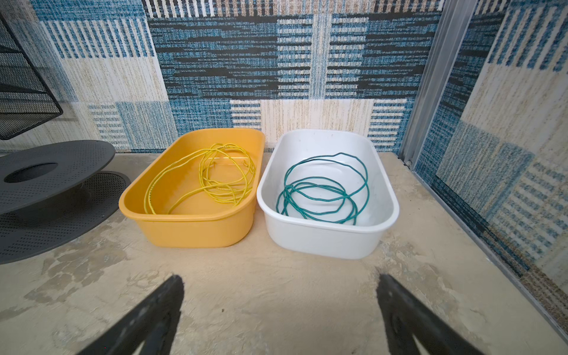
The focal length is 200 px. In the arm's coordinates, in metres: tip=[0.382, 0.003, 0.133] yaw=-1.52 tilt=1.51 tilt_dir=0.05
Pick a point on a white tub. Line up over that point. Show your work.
White tub: at (319, 241)
Where the gripper would land: below the image
Error right in the image ≈ 0.043 m
Error up in the image ≈ 0.099 m
Image right, in the arm's axes = (cos(yaw), sin(yaw)) = (cos(-1.52), sin(-1.52)) = (0.051, -0.999)
Image up, in the arm's axes = (-sin(yaw), cos(yaw)) = (0.999, 0.051)
Move = error right × image right + error up × image up = 0.043 × (0.051, -0.999) + 0.099 × (0.999, 0.051) = (0.101, -0.038) m
Target = tip + move = (0.382, 0.003) + (0.101, -0.038) = (0.483, -0.035) m
Length of the move = √(0.101² + (-0.038)²) = 0.108 m
Lined up before the move (within 0.02 m)? 0.108 ≥ 0.02, so no
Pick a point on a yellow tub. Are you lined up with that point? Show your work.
Yellow tub: at (185, 229)
Where the gripper would land: below the image
Error right in the image ≈ -0.107 m
Error up in the image ≈ 0.108 m
Image right, in the arm's axes = (cos(yaw), sin(yaw)) = (cos(-1.52), sin(-1.52)) = (0.051, -0.999)
Image up, in the arm's axes = (-sin(yaw), cos(yaw)) = (0.999, 0.051)
Move = error right × image right + error up × image up = -0.107 × (0.051, -0.999) + 0.108 × (0.999, 0.051) = (0.102, 0.112) m
Target = tip + move = (0.382, 0.003) + (0.102, 0.112) = (0.484, 0.115) m
Length of the move = √(0.102² + 0.112²) = 0.151 m
Lined up (within 0.02 m)? 0.151 ≥ 0.02, so no
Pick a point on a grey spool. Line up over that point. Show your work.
Grey spool: at (76, 172)
Where the gripper would land: below the image
Error right in the image ≈ -0.288 m
Error up in the image ≈ 0.191 m
Image right, in the arm's axes = (cos(yaw), sin(yaw)) = (cos(-1.52), sin(-1.52)) = (0.051, -0.999)
Image up, in the arm's axes = (-sin(yaw), cos(yaw)) = (0.999, 0.051)
Move = error right × image right + error up × image up = -0.288 × (0.051, -0.999) + 0.191 × (0.999, 0.051) = (0.176, 0.297) m
Target = tip + move = (0.382, 0.003) + (0.176, 0.297) = (0.558, 0.300) m
Length of the move = √(0.176² + 0.297²) = 0.345 m
Lined up before the move (within 0.02 m)? 0.345 ≥ 0.02, so no
